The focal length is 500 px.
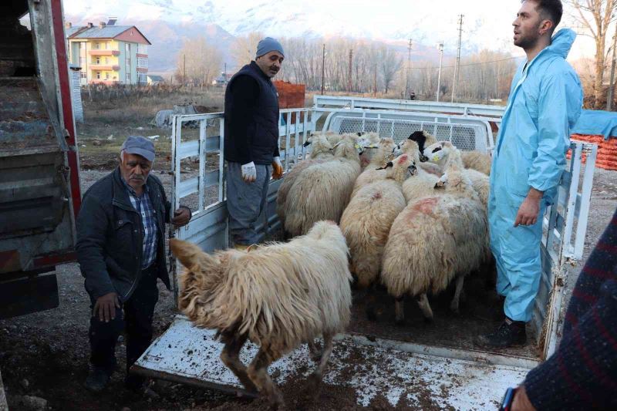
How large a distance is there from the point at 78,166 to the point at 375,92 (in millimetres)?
58945

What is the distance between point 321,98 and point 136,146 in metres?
6.17

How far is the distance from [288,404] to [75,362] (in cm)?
182

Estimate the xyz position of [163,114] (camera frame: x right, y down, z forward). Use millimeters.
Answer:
(-6962, -4358, 24156)

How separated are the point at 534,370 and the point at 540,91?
9.56ft

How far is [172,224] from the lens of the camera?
4.05 m

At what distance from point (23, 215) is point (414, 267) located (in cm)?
288

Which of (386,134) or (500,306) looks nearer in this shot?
(500,306)

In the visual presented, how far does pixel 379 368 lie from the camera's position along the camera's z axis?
339cm

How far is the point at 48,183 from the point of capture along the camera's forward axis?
3307mm

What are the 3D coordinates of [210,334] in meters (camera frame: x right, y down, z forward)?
(-0.72, 0.94, 3.70)

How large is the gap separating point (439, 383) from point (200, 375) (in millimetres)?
1533

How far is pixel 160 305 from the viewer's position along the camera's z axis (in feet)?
15.9

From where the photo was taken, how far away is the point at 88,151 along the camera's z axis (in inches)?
602

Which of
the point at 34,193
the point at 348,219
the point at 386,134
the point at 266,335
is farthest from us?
the point at 386,134

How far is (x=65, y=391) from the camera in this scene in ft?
11.1

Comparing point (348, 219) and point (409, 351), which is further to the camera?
point (348, 219)

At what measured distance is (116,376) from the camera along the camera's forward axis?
3.68 m

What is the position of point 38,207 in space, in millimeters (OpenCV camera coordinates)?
(-1766, 10, 3295)

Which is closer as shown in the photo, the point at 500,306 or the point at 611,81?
the point at 500,306

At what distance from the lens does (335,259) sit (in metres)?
3.34

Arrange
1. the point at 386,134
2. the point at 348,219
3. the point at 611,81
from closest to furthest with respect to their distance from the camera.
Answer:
the point at 348,219, the point at 386,134, the point at 611,81

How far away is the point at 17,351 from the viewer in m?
3.78
